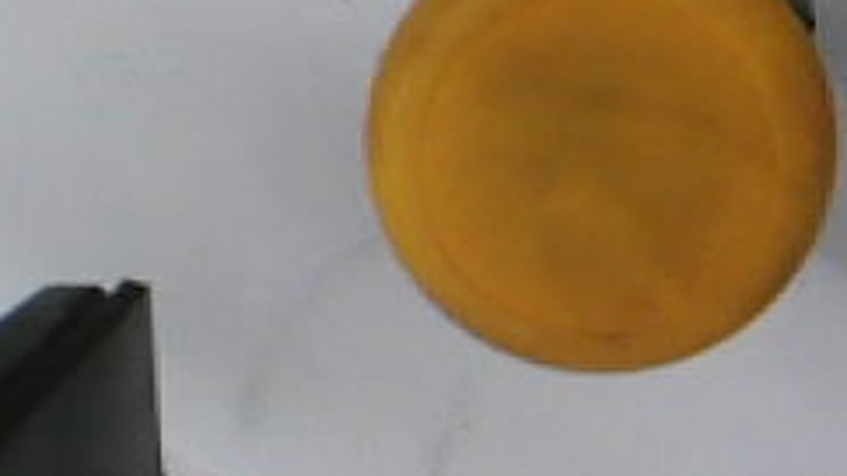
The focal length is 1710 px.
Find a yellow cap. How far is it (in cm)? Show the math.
Pixel: (603, 131)
Edge pixels: (369, 141), (834, 141)
Size in the image = 834 - 369 = 465 px
Physical size: about 3.8 cm
Depth = focal length * physical size / size in the image = 1710 * 3.8 / 465 = 14.0 cm
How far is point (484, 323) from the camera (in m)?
0.140
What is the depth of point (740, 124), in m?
0.136
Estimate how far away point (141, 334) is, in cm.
11.4
